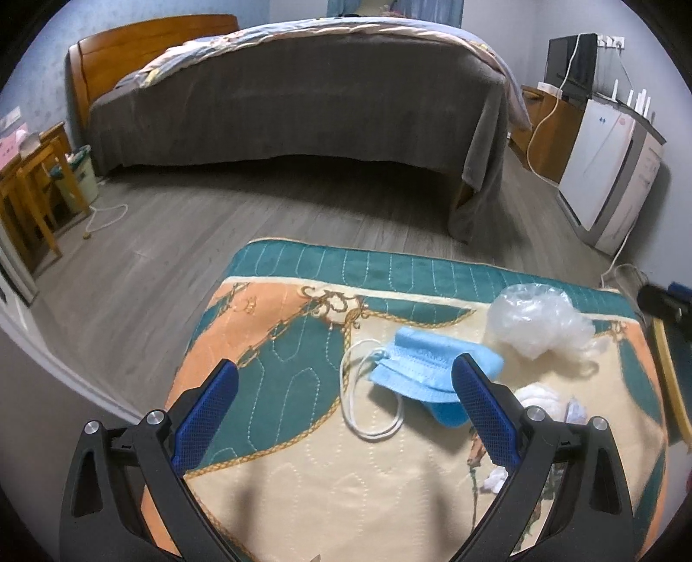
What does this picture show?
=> A robot gripper is open over a patterned cloth-covered surface with a few small items on it, in a bedroom with a bed in the background.
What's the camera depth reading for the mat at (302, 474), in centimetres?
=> approx. 12.6 cm
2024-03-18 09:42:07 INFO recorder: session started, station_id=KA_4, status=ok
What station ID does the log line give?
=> The station ID is KA_4.
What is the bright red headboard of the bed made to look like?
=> It's brown, and looks like wood.
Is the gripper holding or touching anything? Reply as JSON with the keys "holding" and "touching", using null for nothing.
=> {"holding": null, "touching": null}
